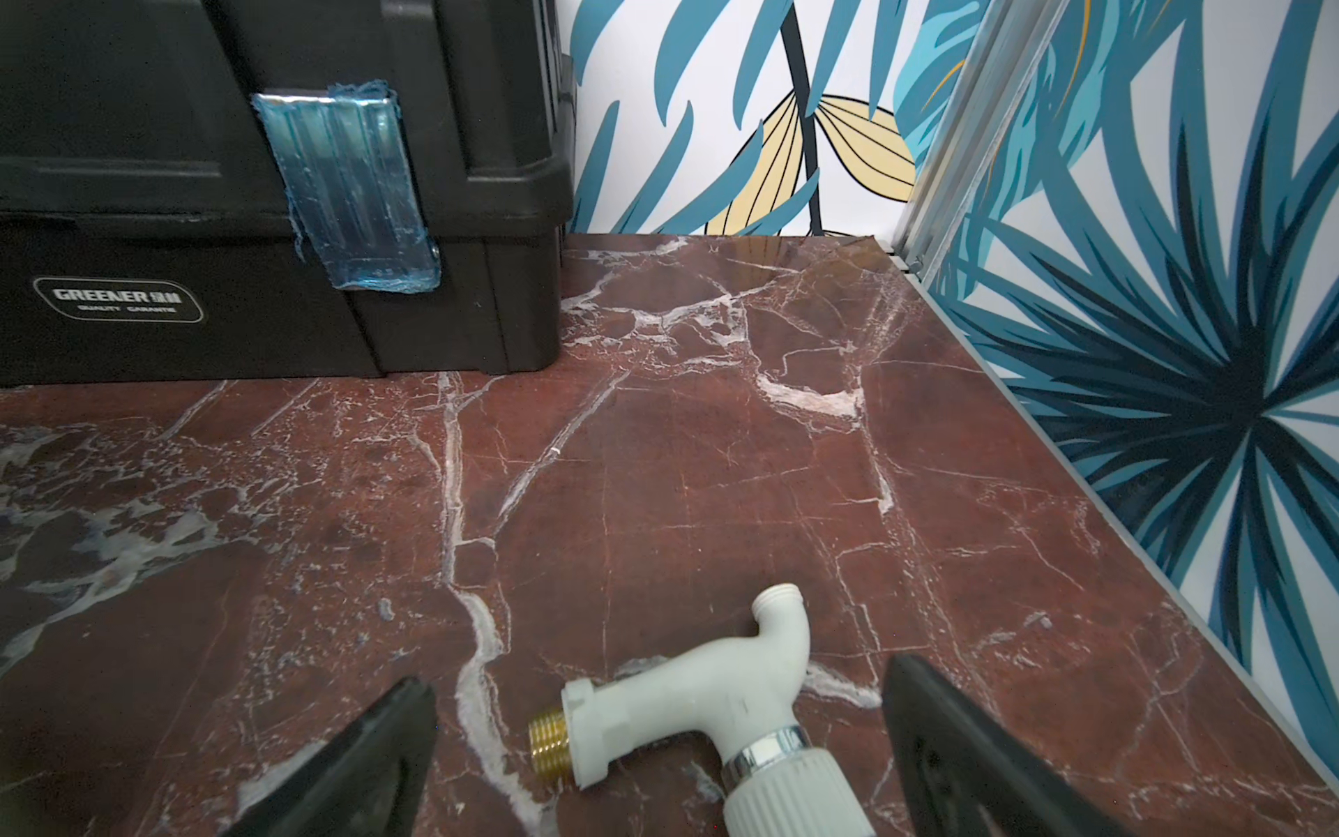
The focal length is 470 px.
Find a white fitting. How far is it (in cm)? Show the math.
Location: (727, 690)
Edge pixels: (571, 758), (809, 645)
Size in pixels = sqrt((809 - 571)^2 + (758 - 645)^2) = 263 px
Actual size ≈ 8.8 cm
Depth = focal length * actual size / size in pixels = 470 * 8.8 / 263 = 15.7 cm
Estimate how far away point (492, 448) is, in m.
0.243
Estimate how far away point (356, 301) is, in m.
0.226
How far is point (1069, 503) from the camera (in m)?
0.245
